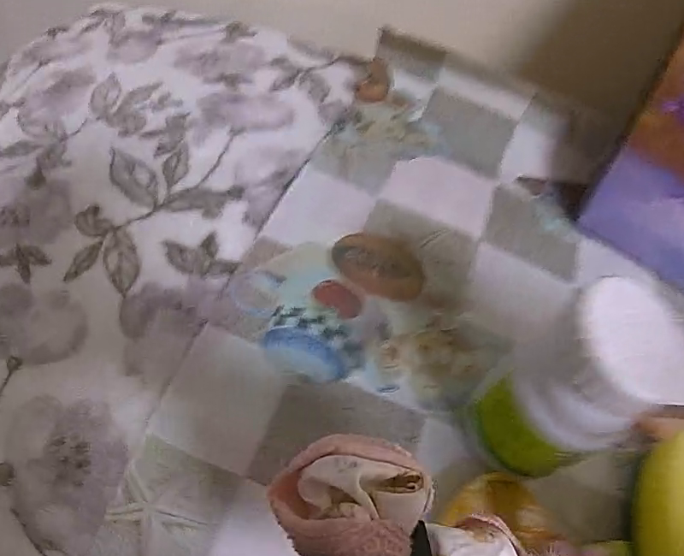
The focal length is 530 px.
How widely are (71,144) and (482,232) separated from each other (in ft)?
0.90

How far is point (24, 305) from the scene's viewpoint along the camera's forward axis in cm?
24.1

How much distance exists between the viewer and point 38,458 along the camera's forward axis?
0.20m

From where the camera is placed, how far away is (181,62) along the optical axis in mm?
382

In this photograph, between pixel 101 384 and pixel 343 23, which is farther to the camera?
pixel 343 23

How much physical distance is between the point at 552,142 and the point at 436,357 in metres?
0.21

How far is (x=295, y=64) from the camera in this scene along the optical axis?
0.40m

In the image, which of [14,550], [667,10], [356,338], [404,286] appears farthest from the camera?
[667,10]

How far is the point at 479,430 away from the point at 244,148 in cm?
22.4

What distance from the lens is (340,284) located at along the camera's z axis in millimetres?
277

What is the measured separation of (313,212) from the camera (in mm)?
304

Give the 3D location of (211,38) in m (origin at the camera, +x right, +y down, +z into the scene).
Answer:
(-0.109, -0.210, 0.409)

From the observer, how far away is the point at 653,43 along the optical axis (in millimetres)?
335

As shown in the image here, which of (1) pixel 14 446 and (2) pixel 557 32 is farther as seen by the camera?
(2) pixel 557 32

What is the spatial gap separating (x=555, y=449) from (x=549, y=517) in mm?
61

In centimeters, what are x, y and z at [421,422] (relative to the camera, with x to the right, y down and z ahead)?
(3.8, 6.8, 23.9)

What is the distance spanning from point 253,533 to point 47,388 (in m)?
0.12

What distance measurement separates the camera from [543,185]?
36.5cm

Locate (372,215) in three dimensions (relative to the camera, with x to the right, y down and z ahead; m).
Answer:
(0.018, -0.038, 0.311)

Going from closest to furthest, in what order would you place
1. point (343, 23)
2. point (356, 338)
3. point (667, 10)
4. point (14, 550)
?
point (14, 550) → point (356, 338) → point (667, 10) → point (343, 23)

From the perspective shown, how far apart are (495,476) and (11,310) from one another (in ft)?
0.84

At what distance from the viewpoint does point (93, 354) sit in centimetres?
23.2
